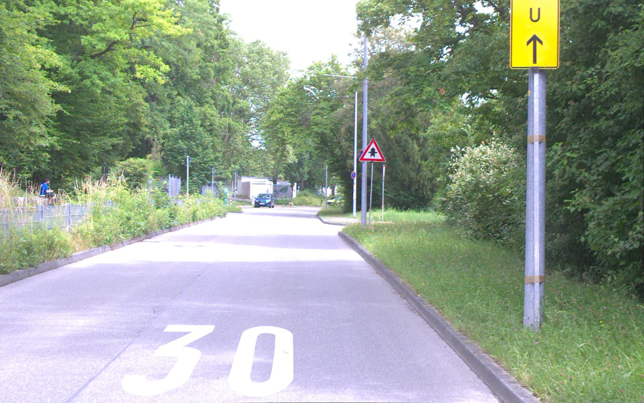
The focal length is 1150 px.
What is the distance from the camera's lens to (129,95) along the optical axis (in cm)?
5079

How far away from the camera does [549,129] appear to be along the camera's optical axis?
1457 cm

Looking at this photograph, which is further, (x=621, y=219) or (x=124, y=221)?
(x=124, y=221)

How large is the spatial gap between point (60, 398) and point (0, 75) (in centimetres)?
3007

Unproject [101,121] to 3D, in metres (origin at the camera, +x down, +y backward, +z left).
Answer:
(-3.41, -51.64, 9.81)

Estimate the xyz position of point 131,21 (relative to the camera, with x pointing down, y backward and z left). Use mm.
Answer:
(-8027, -52868, 8680)

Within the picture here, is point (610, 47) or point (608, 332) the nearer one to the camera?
point (608, 332)

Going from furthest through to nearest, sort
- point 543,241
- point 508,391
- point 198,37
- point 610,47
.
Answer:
1. point 198,37
2. point 543,241
3. point 610,47
4. point 508,391

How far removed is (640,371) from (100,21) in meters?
46.9

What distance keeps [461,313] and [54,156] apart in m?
39.9

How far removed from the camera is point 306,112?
79823 millimetres

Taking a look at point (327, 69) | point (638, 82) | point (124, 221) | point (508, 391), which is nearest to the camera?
point (508, 391)

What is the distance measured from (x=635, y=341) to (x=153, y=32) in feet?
149

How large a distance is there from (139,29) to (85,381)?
44090 mm

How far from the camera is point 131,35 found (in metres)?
49.6

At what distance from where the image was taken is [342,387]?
28.2ft

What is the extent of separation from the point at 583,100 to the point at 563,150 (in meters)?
1.71

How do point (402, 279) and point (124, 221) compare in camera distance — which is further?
point (124, 221)

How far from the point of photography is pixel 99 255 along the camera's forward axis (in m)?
22.8

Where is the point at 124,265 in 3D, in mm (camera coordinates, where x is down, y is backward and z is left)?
(1197, -20353, 3457)

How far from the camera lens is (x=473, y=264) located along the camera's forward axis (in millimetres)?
17096

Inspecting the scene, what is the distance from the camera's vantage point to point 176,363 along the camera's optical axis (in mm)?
9513

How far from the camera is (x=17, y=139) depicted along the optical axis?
38.2 metres
